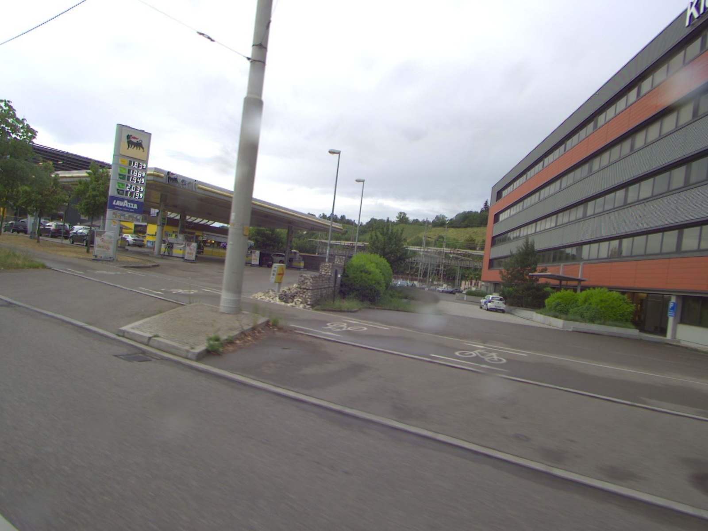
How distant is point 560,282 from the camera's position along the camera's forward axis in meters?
40.2

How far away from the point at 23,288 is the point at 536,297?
41302mm

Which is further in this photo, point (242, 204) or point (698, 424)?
point (242, 204)

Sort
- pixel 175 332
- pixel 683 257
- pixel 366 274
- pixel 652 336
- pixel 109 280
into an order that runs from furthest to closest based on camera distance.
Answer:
pixel 652 336
pixel 683 257
pixel 366 274
pixel 109 280
pixel 175 332

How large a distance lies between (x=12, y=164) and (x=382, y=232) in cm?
4320

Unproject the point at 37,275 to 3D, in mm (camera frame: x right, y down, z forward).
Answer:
(-10574, 339, 14462)

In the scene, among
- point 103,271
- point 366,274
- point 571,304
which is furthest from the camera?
point 571,304

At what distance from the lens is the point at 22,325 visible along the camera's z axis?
7.58 meters

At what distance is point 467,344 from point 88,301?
9524mm

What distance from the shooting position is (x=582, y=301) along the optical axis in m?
31.9

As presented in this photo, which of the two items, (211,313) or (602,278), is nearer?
(211,313)

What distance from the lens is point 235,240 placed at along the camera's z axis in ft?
33.4

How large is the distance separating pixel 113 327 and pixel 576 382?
859 cm

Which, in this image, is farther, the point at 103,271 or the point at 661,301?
the point at 661,301

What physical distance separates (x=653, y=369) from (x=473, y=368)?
17.7 ft

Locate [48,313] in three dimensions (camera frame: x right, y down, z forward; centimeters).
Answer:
(-623, 95, 880)

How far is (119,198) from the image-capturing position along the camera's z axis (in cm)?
2333

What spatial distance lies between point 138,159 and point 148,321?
726 inches

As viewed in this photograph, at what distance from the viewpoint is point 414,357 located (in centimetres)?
827

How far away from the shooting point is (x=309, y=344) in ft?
28.4

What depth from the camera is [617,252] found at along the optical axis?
3551 cm

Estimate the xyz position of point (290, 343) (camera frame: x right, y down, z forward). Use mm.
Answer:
(-1262, 1484, 8587)

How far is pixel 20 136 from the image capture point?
58.0 ft
